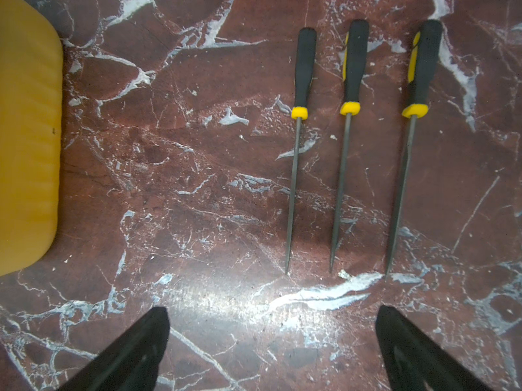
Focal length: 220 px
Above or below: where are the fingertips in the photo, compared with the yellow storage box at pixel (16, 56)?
In the photo, the fingertips are below the yellow storage box at pixel (16, 56).
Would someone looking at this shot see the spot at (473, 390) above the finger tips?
No.
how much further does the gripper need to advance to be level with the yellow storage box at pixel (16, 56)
I'd say 12.8 cm.
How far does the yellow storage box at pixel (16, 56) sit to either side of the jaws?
Roughly 19.6 cm left.
